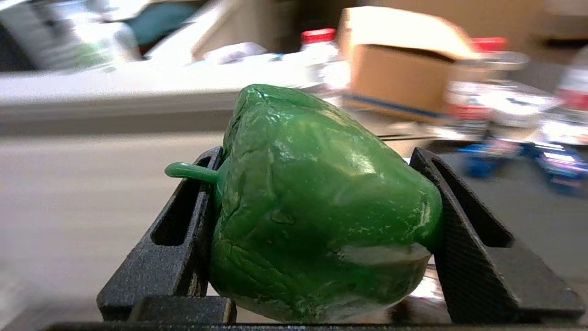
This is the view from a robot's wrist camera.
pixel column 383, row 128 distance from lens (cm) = 70.4
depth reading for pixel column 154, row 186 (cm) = 62.1
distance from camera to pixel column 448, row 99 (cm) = 65.2
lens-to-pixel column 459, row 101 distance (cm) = 62.6
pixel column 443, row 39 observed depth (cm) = 66.4
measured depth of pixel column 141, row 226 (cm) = 56.5
